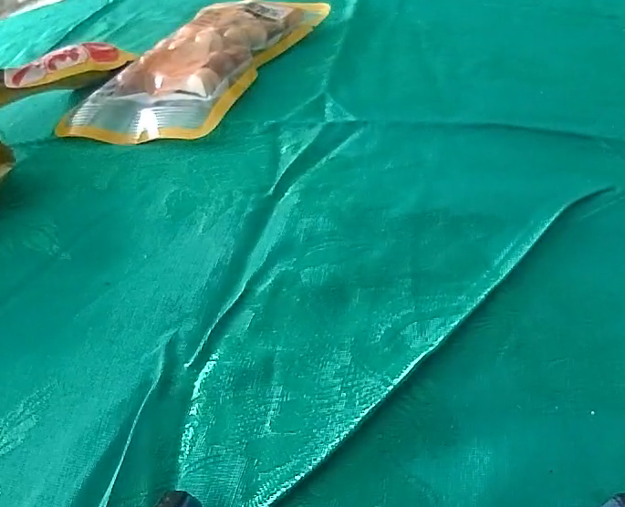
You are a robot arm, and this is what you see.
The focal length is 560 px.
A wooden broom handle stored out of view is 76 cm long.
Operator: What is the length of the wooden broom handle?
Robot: The wooden broom handle is 76 cm long.
Operator: Tell me the distance from the viewpoint to the surface at x=308, y=95. A rough figure will do.
Robot: The depth is 26 cm.
Operator: Which is closest to the camera between the orange-edged packet located at x=192, y=76 and the surface at x=25, y=118?
Robot: Should be the orange-edged packet located at x=192, y=76.
Operator: From the camera, how far is the surface at x=30, y=150? A rough figure will do.
Robot: Approximately 27 cm.
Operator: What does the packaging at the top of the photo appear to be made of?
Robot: Partly clear plastic
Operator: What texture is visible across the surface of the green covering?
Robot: Creases and wrinkles
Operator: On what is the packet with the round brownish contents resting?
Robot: The packet is resting on a green sheet.
Operator: How far back from the lens is the surface at x=472, y=101? A rough figure will do.
Robot: Approximately 24 cm.
